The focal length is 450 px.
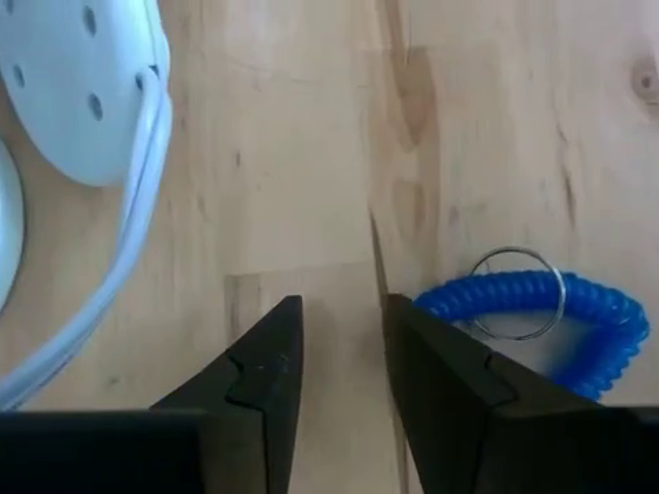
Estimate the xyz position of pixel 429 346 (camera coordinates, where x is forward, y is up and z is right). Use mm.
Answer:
(77, -17, 17)

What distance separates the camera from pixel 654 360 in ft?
0.398

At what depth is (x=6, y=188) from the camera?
12.7 centimetres

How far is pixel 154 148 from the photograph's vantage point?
0.088m

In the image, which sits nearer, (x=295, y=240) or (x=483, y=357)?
(x=483, y=357)

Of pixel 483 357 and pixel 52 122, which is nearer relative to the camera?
pixel 483 357

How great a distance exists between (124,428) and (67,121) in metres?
0.105

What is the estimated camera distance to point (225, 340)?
0.126 meters

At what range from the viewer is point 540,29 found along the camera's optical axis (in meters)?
0.137

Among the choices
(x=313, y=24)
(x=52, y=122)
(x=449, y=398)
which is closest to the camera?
(x=449, y=398)

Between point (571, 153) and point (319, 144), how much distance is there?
0.238 ft

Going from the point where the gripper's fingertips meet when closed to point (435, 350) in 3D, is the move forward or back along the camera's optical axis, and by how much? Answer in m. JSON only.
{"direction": "back", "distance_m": 0.034}

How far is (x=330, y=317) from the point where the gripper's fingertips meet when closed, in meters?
0.017

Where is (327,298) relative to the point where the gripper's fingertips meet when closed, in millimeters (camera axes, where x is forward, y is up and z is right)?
(17, 4, -7)

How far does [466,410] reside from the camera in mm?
64

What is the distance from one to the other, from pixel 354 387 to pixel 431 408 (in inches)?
1.91

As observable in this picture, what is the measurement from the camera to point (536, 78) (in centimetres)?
13.4

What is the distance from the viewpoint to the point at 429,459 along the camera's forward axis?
3.13 inches

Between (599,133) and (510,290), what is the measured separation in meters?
0.056

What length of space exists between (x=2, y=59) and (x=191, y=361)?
10.1 cm

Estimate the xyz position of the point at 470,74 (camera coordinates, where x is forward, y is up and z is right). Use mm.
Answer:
(135, 51, 42)

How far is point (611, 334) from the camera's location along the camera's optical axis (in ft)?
0.376

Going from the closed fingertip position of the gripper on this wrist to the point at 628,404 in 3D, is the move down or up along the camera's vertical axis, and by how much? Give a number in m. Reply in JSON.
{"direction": "down", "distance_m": 0.023}

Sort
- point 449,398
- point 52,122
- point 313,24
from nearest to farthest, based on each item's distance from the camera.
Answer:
point 449,398 → point 52,122 → point 313,24

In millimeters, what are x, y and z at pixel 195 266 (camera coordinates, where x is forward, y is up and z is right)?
(129, -6, -39)
